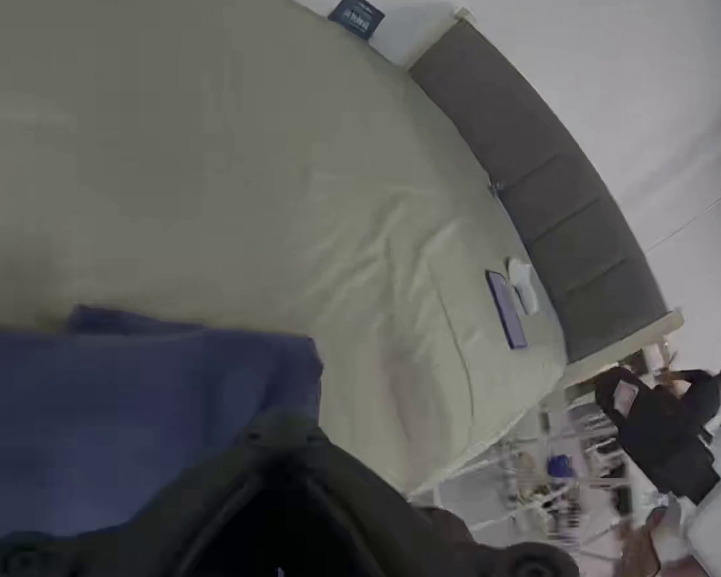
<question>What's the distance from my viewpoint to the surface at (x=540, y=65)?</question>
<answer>Relative to the camera, the surface at (x=540, y=65) sits at a depth of 144.8 centimetres.</answer>
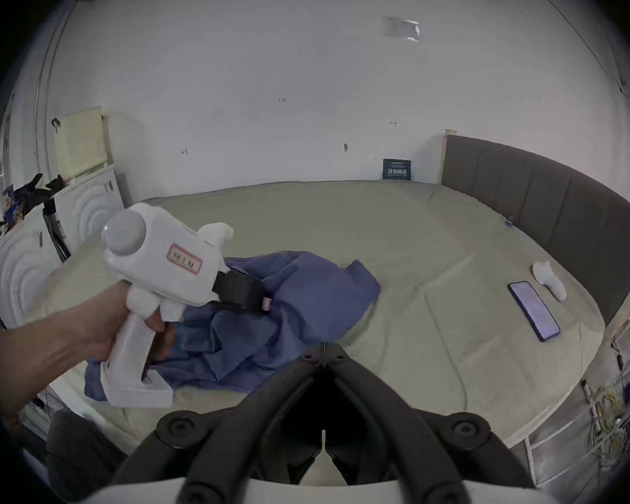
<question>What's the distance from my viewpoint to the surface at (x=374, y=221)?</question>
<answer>Relative to the camera, the surface at (x=374, y=221) sits at a depth of 58.9 centimetres.</answer>
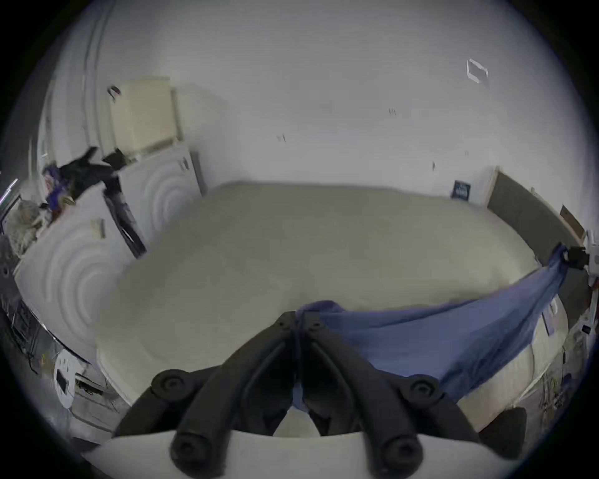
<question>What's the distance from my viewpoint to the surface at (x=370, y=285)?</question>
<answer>Relative to the camera, the surface at (x=370, y=285) sits at a depth of 42.3 centimetres.</answer>
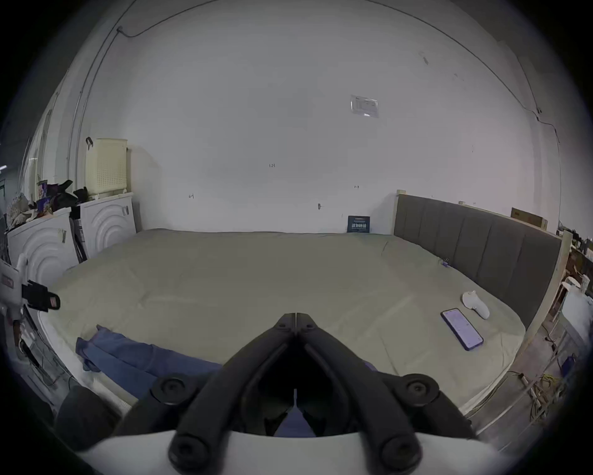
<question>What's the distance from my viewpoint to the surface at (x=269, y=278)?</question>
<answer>Relative to the camera, the surface at (x=269, y=278) sits at a depth of 61.3 centimetres.</answer>
